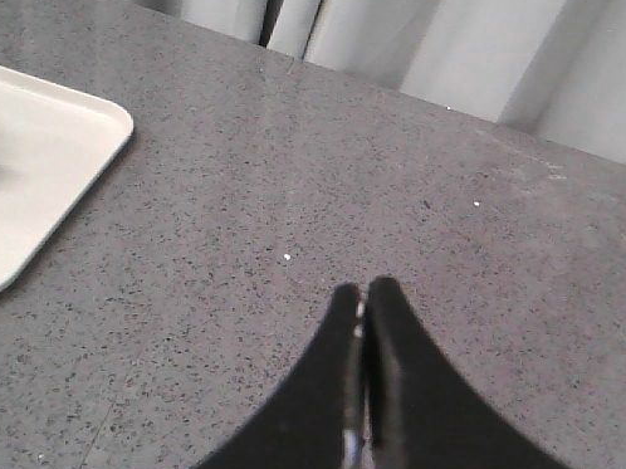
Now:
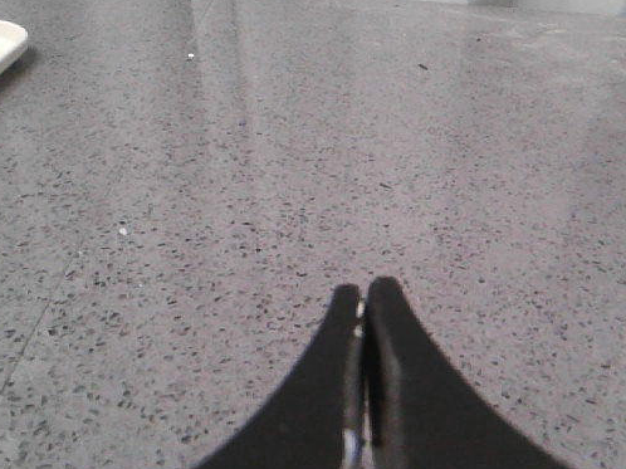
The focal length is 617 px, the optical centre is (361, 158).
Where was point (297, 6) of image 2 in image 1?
[348, 102]
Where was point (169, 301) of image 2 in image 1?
[184, 418]
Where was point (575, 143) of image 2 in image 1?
[512, 323]
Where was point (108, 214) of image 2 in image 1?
[160, 327]
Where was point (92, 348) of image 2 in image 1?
[132, 447]
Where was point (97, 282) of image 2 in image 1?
[143, 390]
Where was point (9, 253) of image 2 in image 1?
[94, 351]
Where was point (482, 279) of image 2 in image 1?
hidden
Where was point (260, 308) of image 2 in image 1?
hidden
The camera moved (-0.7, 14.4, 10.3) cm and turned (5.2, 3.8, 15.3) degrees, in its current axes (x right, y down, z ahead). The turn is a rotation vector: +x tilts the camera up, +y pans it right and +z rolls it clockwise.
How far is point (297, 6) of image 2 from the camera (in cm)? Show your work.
Same point in image 1: (348, 102)
Lens distortion: small
Without the rotation = (348, 102) rotated by (-5.2, -3.8, -15.3) degrees = (301, 168)
Shift in y = 168 - 6 = 162 px
Pixels from centre = 168 - 158 = 10 px
Depth = (focal length * move down - pixels from centre * move ahead) / shift = (617 * 14.4 - 10 * 10.3) / 162 = (8884.8 - 103) / 162 = 8781.8 / 162 = 54.2 cm
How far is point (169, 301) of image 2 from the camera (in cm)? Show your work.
Same point in image 1: (184, 418)
Lens distortion: small
Without the rotation = (184, 418) rotated by (-5.2, -3.8, -15.3) degrees = (218, 538)
Shift in y = 538 - 301 = 237 px
Pixels from centre = 538 - 158 = 380 px
Depth = (focal length * move down - pixels from centre * move ahead) / shift = (617 * 14.4 - 380 * 10.3) / 237 = (8884.8 - 3914) / 237 = 4970.8 / 237 = 21.0 cm
